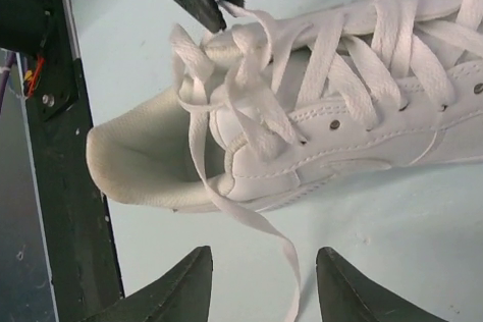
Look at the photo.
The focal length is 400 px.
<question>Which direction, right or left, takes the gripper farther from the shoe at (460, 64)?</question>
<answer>left</answer>
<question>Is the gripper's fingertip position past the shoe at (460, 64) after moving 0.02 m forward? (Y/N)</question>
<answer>N</answer>
